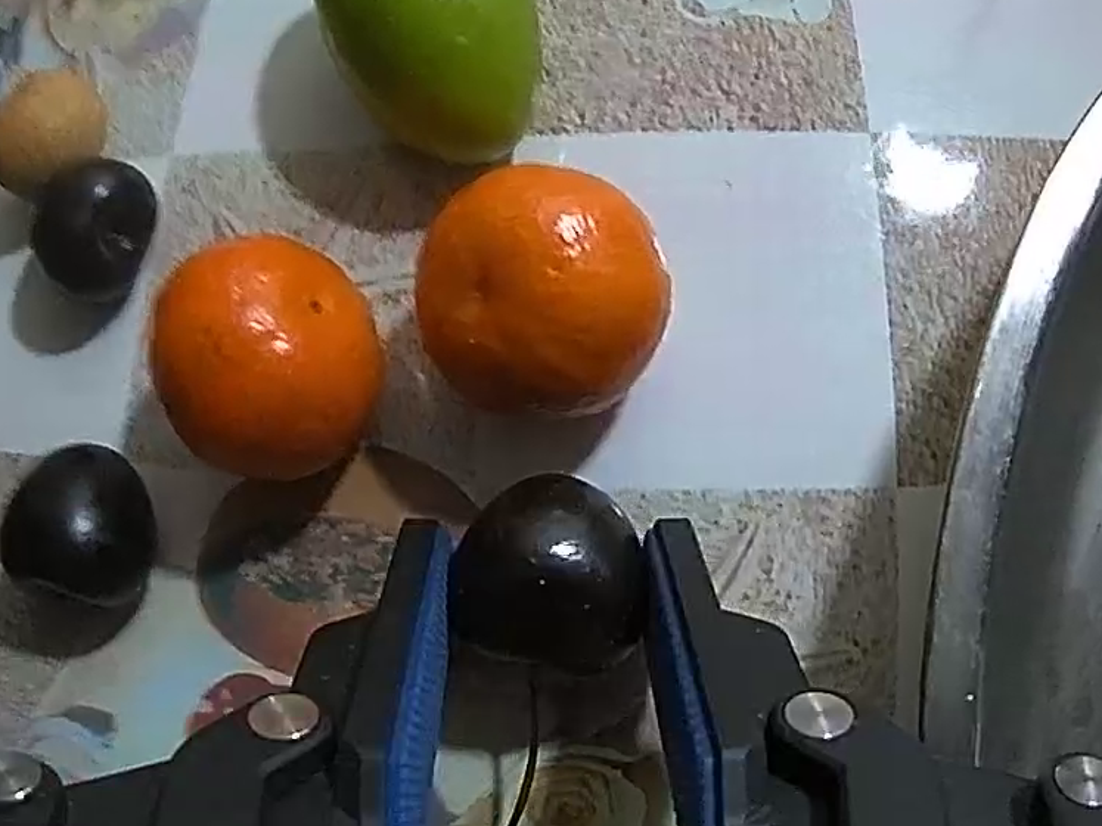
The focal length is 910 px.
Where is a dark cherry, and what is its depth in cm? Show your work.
Location: (545, 589)
Edge pixels: (529, 664), (579, 480)
Size in pixels = √((579 − 529)² + (664 − 480)²) = 191 px
Physical size ≈ 2.6 cm
Depth = focal length × physical size / size in pixels = 910 × 2.6 / 191 = 12.4 cm
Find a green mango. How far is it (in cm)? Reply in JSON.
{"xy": [427, 11], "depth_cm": 13.4}
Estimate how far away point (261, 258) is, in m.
0.128
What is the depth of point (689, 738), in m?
0.081
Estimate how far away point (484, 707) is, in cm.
13.1
